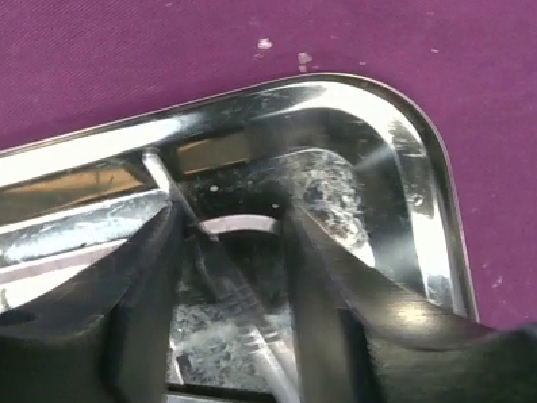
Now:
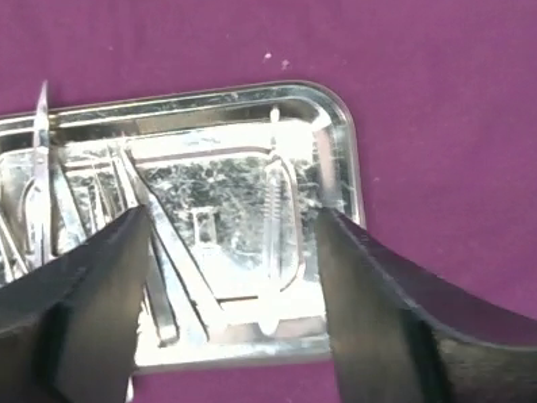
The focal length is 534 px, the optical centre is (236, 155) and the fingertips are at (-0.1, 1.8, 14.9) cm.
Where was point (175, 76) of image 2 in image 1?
[65, 102]
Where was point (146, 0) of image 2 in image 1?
out of view
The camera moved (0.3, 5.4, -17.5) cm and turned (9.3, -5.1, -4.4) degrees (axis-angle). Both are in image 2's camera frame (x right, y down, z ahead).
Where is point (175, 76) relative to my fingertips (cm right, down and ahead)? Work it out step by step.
In image 1: (65, 102)
Lens distortion: small
Without the rotation = (65, 102) rotated by (-9.3, 5.1, 4.4) degrees = (118, 178)
Disparity in y = 178 − 76 = 102 px
Pixels from centre = 178 − 155 = 23 px
Depth = (focal length × move down − pixels from centre × move ahead) / disparity = (534 × 5.4 − 23 × (-17.5)) / 102 = (2883.6 − (-402.5)) / 102 = 3286.1 / 102 = 32.2 cm
Right of the camera = (x − centre x) × depth / focal length = (175 − 236) × 32.2 / 534 = -3.7 cm
Down from the camera = (y − centre y) × depth / focal length = (76 − 155) × 32.2 / 534 = -4.8 cm
Offset = (right, down, depth) − fingertips = (-3.7, -4.8, 32.2) − (-0.1, 1.8, 14.9) = (-3.6, -6.6, 17.3) cm
Between the fingers? no
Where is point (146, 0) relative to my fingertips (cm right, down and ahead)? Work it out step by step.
In image 1: out of view, so can't triangulate
Estimated depth ≈ 32.4 cm
Right of the camera = (x − centre x) × depth / focal length = (146 − 236) × 32.4 / 534 = -5.5 cm
Down from the camera = (y − centre y) × depth / focal length = (0 − 155) × 32.4 / 534 = -9.4 cm
Offset = (right, down, depth) − fingertips = (-5.5, -9.4, 32.4) − (-0.1, 1.8, 14.9) = (-5.4, -11.2, 17.5) cm
Between the fingers? no
